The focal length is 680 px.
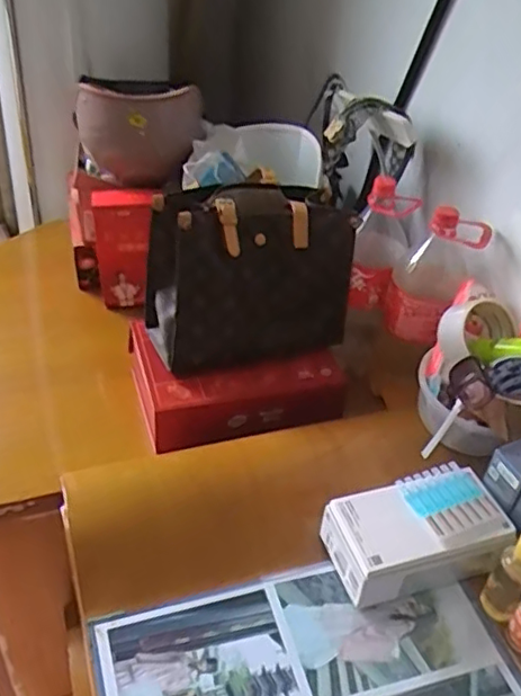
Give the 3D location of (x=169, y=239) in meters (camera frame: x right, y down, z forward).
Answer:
(-0.129, -0.154, 0.962)

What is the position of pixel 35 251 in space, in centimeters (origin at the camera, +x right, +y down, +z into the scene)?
(-43.8, -18.7, 132.1)

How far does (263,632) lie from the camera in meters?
0.676

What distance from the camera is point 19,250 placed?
1.339 metres

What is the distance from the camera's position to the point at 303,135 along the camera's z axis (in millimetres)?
1195

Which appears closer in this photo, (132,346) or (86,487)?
(86,487)

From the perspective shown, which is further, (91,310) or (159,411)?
(91,310)

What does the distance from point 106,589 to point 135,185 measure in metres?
0.736

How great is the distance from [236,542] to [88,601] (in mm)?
180

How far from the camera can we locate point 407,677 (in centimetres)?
65.0

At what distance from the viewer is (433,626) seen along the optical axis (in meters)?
0.693

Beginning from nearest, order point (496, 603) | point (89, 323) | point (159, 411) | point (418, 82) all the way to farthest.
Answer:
1. point (496, 603)
2. point (159, 411)
3. point (418, 82)
4. point (89, 323)

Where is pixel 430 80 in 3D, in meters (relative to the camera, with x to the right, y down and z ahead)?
(0.263, -0.413, 1.052)

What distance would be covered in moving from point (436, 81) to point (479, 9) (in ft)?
0.495

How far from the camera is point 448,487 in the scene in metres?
0.749

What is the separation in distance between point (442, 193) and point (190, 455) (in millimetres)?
547

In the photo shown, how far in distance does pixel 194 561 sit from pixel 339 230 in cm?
48.3

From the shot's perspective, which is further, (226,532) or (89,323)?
(89,323)

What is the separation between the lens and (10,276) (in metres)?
1.290

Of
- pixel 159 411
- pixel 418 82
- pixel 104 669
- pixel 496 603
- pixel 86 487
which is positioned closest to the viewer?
pixel 104 669

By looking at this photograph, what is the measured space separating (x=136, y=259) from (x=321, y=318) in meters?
0.385

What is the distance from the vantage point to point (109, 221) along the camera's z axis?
1140 millimetres

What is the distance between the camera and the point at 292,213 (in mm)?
944
